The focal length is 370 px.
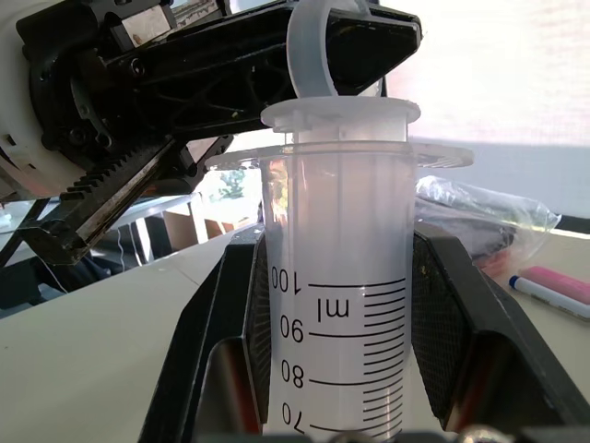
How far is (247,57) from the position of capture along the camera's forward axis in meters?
0.087

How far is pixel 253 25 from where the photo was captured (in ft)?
0.282

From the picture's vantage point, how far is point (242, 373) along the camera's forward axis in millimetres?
63

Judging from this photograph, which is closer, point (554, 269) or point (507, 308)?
point (507, 308)

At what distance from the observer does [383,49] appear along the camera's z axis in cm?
9.3

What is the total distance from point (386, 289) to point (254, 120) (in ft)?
0.174

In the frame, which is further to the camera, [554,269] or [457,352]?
[554,269]

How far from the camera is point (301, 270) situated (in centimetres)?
7.8

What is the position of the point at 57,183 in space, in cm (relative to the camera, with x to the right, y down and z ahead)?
(-7.4, -1.2, 11.5)

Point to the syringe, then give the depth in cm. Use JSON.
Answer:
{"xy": [336, 304], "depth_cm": 7.6}

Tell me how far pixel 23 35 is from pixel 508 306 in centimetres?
13.4

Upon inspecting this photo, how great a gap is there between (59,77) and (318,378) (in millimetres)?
104

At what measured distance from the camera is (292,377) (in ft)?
0.272

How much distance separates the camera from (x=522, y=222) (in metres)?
0.406

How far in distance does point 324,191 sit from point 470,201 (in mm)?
397

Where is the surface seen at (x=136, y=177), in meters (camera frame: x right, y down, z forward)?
(-0.044, -0.013, 0.105)

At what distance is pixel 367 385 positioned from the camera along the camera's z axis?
7.9cm

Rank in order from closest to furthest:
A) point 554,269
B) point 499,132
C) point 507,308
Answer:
point 507,308 → point 554,269 → point 499,132
